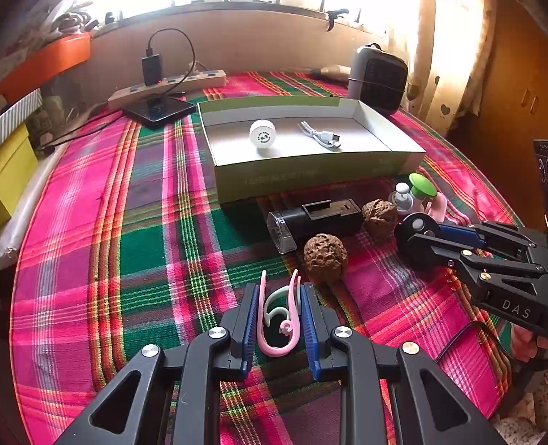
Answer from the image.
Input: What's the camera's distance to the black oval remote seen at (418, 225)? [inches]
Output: 5.8
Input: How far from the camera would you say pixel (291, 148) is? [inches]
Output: 9.1
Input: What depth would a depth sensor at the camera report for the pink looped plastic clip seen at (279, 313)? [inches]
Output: 4.7
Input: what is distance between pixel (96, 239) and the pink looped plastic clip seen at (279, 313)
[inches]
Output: 6.0
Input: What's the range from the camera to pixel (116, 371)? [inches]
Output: 3.2
